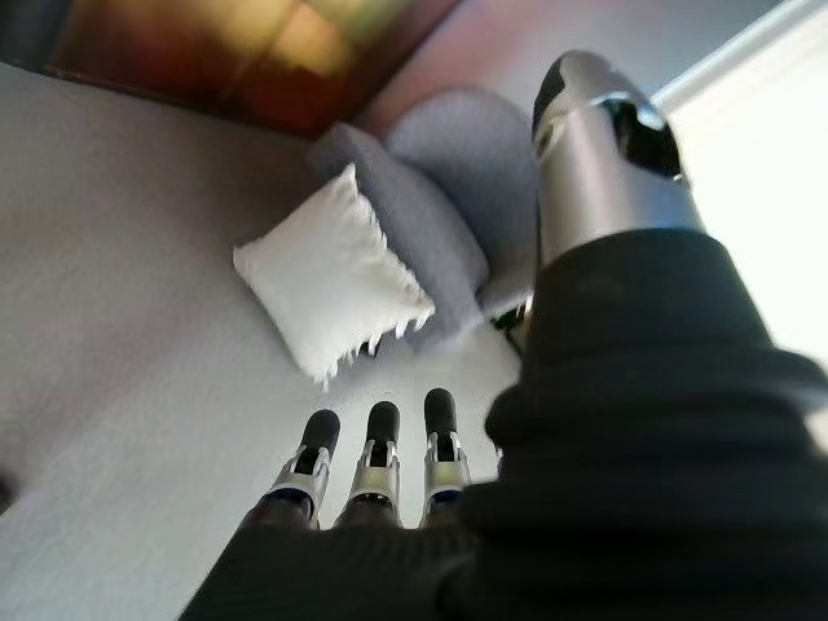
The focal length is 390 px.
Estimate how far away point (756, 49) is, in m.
1.672
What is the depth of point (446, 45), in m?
1.554
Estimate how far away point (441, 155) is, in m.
1.331
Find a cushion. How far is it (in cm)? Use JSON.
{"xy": [334, 290], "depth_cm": 89.3}
